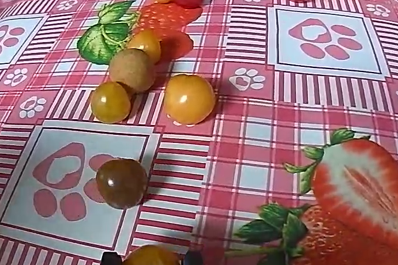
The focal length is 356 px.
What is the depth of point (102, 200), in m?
0.164
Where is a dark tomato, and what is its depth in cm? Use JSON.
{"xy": [122, 182], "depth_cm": 14.6}
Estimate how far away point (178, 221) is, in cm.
15.0
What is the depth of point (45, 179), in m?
0.177
